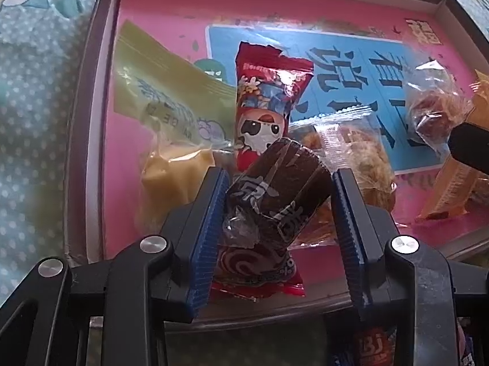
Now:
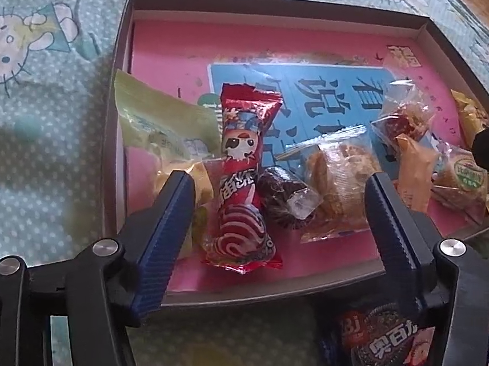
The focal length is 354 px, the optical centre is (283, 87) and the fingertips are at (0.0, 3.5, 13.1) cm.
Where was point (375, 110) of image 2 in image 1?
[395, 88]
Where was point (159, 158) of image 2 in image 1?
[157, 136]
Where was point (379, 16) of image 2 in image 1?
out of view
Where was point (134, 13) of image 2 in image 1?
out of view
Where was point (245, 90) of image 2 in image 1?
[270, 54]
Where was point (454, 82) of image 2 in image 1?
[477, 63]
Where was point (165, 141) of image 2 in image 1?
[170, 116]
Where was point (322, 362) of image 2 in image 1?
out of view
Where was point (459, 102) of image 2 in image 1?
[485, 84]
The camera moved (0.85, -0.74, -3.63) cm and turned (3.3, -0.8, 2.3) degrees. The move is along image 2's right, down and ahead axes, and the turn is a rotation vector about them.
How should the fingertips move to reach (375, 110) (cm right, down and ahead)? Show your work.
In image 1: (395, 88)
Lens distortion: small
With the camera's turn undone = (395, 88) rotated by (-3.3, 0.8, -2.3) degrees = (401, 104)
Shift in x = 401 - 375 = 26 px
Pixels from centre = 401 - 283 = 118 px
Depth = (focal length * move right - pixels from centre * move ahead) / shift = (354 * 0.85 - 118 * (-3.63)) / 26 = (300.9 - (-428.34)) / 26 = 729.24 / 26 = 28.0 cm
Right of the camera: about 7.5 cm
Down from the camera: about 1.9 cm
Offset = (right, down, depth) - fingertips = (7.5, 1.9, 28.0) - (0.0, 3.5, 13.1) = (7.5, -1.6, 14.9) cm
Would closing now pinch that exact spot? no
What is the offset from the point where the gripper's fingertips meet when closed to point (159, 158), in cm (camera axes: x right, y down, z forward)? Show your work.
In image 1: (157, 136)
Lens distortion: small
With the camera's turn undone = (157, 136) rotated by (-3.3, 0.8, -2.3) degrees = (164, 162)
Shift in x = 164 - 159 = 5 px, too small to triangulate
Depth: about 15.8 cm
Right of the camera: about -5.9 cm
Down from the camera: about 3.3 cm
Offset = (right, down, depth) - fingertips = (-5.9, 3.3, 15.8) - (0.0, 3.5, 13.1) = (-5.9, -0.2, 2.7) cm
Would closing now pinch that exact spot? no
